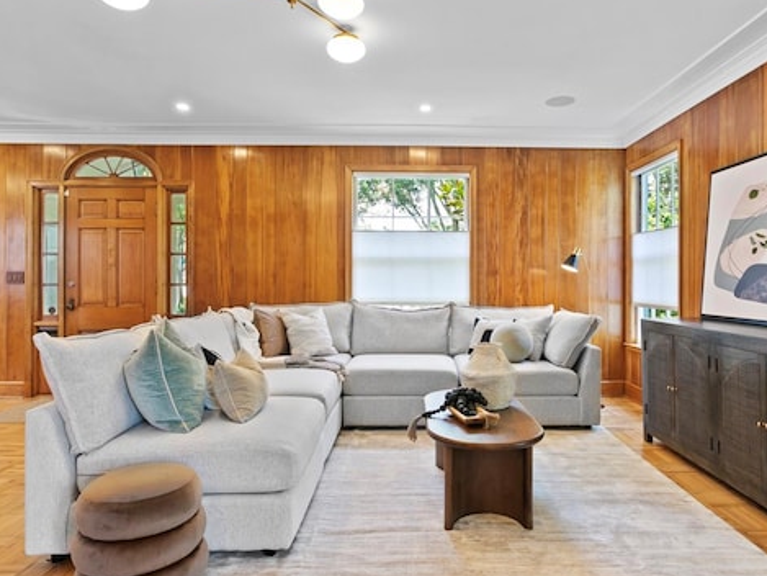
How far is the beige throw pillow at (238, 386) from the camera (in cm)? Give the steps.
Edges: (219, 359), (246, 422)
Real span ≈ 32.2 cm
Apparent span = √((246 - 219)² + (422 - 359)²) = 69 px
Focal length ≈ 490 px
Depth = focal length × real span / apparent span = 490 × 32.2 / 69 = 228.7 cm
